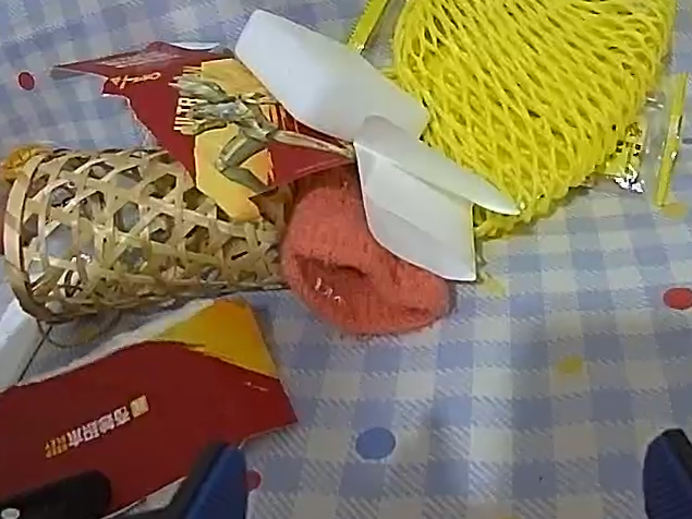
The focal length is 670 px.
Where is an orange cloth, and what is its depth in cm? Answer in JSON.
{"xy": [357, 267], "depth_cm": 26.8}
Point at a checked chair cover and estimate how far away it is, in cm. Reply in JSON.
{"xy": [554, 365], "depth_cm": 26.3}
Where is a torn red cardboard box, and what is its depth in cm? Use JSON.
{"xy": [140, 409], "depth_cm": 25.3}
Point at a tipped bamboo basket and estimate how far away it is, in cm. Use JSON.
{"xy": [129, 234], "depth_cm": 26.8}
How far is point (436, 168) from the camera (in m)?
0.285
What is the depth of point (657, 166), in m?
0.343
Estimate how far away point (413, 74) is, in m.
0.347
